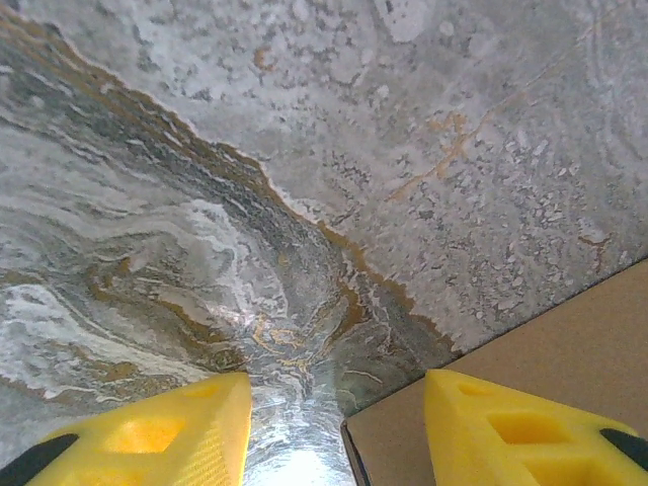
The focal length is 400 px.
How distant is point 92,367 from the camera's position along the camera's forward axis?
0.076 meters

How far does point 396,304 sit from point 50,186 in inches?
2.83

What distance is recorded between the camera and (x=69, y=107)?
5.3cm

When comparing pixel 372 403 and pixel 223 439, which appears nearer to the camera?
pixel 223 439

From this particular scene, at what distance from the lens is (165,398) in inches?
3.00

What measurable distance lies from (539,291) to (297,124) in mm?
87

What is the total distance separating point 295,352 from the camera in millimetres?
92

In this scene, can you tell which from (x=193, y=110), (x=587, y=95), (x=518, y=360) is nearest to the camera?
(x=193, y=110)

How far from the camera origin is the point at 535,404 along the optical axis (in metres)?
0.071

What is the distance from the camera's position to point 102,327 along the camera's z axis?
7.2 centimetres

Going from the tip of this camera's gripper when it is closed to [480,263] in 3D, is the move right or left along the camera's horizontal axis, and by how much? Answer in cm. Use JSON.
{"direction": "right", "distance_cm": 3.6}

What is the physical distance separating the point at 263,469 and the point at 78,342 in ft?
0.220

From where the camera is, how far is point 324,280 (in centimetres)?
8.4

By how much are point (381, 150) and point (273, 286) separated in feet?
0.111

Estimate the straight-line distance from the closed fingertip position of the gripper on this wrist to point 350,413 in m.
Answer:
0.024

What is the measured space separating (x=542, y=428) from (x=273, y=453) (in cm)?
7.2

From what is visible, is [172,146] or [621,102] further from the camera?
[621,102]

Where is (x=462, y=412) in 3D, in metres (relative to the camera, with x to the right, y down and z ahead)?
(0.023, 0.030, 0.069)

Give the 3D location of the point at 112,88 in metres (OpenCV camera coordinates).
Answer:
(-0.030, -0.021, 0.054)

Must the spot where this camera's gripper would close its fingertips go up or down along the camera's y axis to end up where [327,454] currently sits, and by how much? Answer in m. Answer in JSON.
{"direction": "down", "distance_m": 0.029}

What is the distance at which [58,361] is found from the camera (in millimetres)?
73

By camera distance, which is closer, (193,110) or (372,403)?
(193,110)

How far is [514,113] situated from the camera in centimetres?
7.8

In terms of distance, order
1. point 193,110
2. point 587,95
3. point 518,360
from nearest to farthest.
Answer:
point 193,110 → point 587,95 → point 518,360

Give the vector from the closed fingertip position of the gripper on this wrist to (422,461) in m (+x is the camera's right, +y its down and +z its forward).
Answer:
(0.022, 0.018, 0.004)

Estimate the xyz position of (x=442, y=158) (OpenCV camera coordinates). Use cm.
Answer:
(2.2, -1.7, 7.8)

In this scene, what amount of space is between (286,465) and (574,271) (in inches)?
3.96
